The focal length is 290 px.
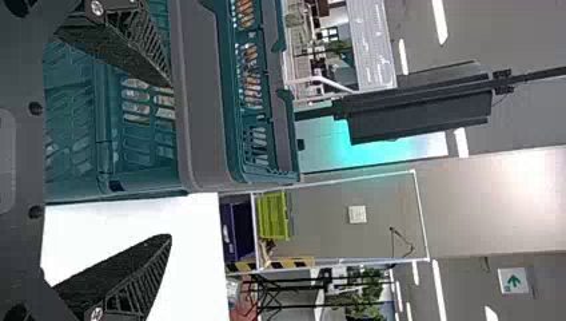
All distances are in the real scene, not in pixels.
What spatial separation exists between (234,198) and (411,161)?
134.7 cm

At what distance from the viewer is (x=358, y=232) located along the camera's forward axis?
218.9cm

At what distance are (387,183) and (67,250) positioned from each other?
6.885 ft

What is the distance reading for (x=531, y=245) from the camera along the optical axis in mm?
1927

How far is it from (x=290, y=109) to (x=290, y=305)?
2.74 meters

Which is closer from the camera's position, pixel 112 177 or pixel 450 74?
pixel 112 177

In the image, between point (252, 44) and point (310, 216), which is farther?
point (310, 216)

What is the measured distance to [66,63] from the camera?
1.013ft

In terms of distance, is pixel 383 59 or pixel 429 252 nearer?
pixel 383 59

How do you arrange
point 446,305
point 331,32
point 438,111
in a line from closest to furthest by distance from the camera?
point 438,111 < point 446,305 < point 331,32

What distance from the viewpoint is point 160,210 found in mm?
526

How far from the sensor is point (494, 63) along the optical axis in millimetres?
2913

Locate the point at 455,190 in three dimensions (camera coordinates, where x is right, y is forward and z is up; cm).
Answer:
(120.4, 205.8, -22.4)

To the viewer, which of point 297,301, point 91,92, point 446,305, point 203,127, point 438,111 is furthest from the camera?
point 446,305

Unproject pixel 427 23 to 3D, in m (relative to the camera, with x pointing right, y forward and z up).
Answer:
(2.224, 4.551, 2.147)

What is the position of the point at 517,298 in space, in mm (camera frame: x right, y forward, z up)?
(2325, 2907, -1411)

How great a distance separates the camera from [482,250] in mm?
1989

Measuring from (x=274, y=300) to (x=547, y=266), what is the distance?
8.277 ft

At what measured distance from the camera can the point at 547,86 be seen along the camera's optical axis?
2.25 metres

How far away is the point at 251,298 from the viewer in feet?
9.31

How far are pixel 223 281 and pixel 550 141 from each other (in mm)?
2689

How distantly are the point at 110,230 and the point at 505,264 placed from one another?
3.84 meters

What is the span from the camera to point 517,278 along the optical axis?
276.3cm
